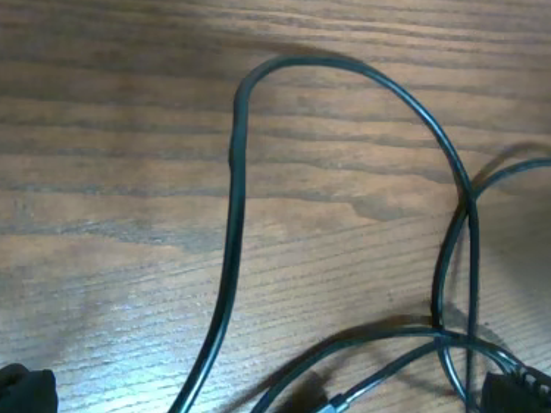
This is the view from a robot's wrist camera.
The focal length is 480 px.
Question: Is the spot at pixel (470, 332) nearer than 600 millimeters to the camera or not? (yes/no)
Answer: yes

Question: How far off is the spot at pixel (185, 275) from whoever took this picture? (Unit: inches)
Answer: 7.4 inches

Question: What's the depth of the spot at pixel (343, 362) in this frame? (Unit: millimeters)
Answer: 215 millimeters

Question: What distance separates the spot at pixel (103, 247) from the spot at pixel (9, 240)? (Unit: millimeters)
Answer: 31 millimeters

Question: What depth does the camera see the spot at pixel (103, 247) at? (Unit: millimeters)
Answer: 177 millimeters

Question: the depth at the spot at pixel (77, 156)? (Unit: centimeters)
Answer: 17.4 centimeters

